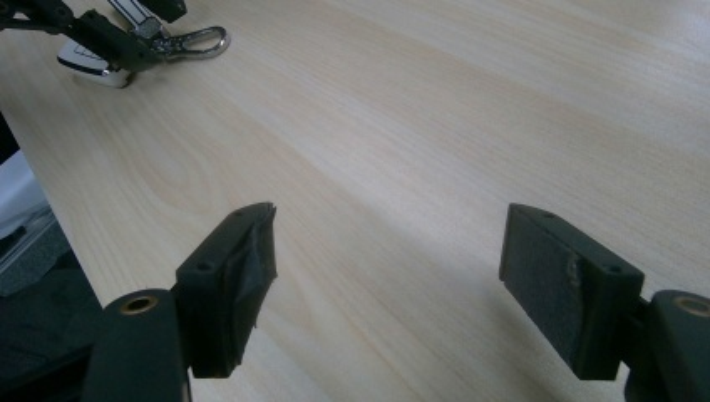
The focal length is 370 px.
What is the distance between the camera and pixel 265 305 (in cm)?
14.7

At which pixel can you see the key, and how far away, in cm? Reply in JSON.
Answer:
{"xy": [92, 66], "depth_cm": 22.7}

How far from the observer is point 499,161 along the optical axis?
0.480ft

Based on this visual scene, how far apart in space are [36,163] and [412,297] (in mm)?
246

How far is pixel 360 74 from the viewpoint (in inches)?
7.25

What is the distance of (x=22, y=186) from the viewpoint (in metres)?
1.072

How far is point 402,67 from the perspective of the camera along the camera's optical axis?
7.04 inches

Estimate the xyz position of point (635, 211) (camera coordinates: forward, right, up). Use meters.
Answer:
(0.126, 0.098, -0.004)

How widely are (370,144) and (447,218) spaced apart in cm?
4.9

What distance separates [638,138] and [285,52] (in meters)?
0.173

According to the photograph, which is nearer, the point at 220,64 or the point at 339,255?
the point at 339,255

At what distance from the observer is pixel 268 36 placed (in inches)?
8.47

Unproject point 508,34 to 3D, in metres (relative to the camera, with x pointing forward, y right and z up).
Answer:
(0.170, 0.072, 0.078)

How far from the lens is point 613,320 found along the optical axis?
0.220ft

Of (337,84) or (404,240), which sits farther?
(337,84)

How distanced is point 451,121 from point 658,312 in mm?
113

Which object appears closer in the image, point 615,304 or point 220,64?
point 615,304

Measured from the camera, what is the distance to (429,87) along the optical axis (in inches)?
6.68
